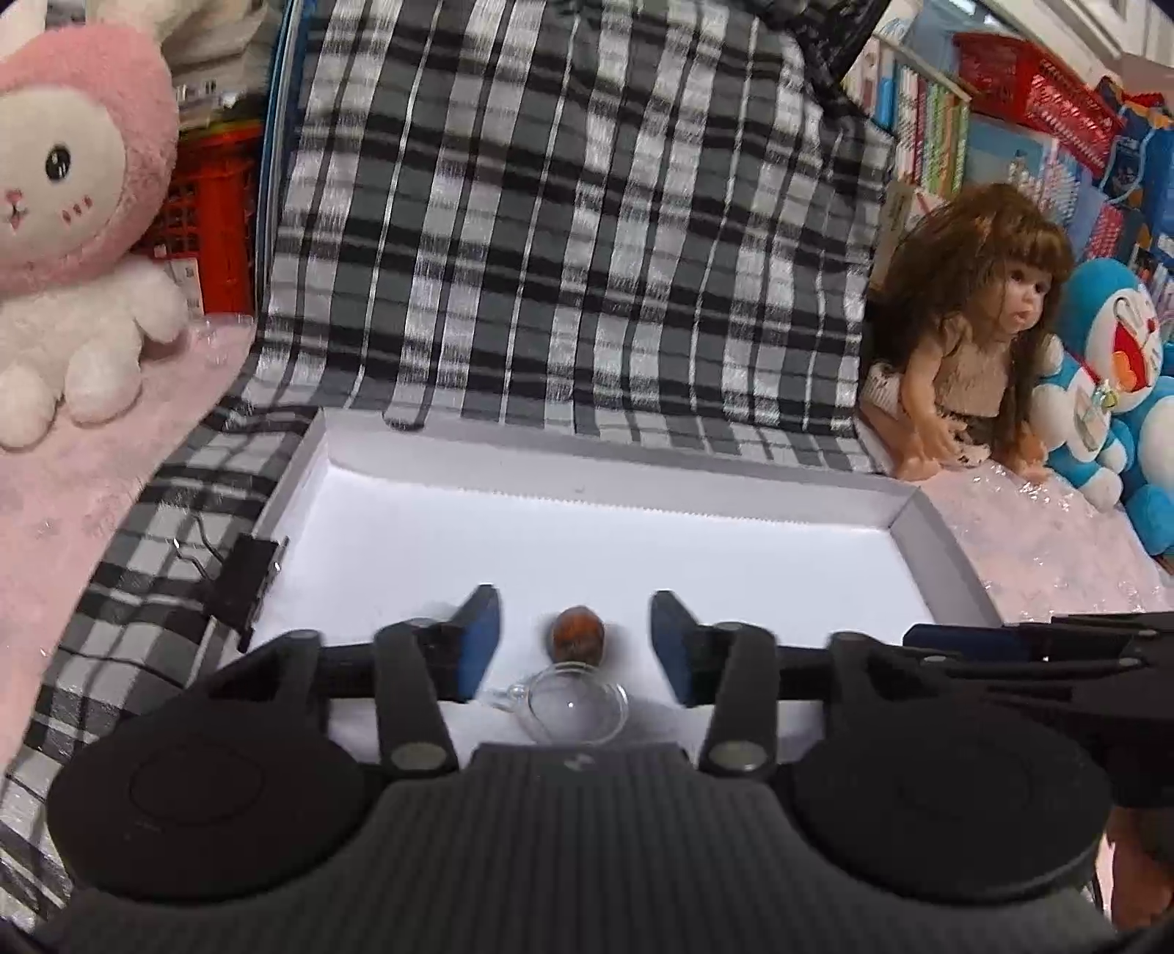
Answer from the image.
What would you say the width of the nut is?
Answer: 1.8 cm
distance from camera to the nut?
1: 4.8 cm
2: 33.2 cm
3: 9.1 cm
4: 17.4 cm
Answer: 4
